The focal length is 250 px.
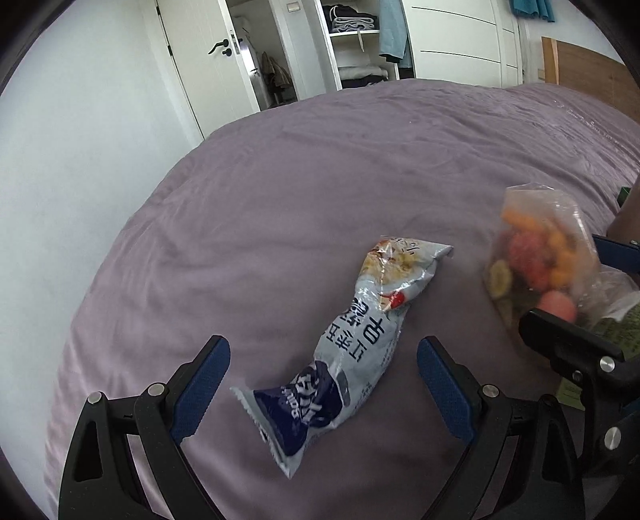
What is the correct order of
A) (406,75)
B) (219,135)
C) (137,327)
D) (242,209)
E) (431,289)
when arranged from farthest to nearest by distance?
(406,75)
(219,135)
(242,209)
(137,327)
(431,289)

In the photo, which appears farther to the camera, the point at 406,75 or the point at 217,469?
the point at 406,75

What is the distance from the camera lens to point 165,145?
127.5cm

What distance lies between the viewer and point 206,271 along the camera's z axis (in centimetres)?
18.0

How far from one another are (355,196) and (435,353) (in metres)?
0.156

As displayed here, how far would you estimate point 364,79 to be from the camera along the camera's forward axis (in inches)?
43.29

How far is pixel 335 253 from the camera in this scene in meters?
0.164

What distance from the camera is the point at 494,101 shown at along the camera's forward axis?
43.4 cm

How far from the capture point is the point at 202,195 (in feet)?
0.988

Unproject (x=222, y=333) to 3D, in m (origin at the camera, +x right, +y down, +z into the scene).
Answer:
(-0.060, 0.038, 0.138)

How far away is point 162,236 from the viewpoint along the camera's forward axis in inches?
9.76

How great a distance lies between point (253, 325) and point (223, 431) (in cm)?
6.5

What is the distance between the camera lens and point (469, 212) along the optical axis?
0.168 meters

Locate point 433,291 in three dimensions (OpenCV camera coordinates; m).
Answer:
(0.066, 0.012, 0.133)

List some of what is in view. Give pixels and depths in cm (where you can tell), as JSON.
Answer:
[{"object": "white wall", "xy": [80, 160]}, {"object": "purple bed", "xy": [280, 200], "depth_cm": 23.1}]

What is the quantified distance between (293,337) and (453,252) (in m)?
0.115

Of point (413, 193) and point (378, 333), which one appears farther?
point (413, 193)

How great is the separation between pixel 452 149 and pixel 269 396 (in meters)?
0.317
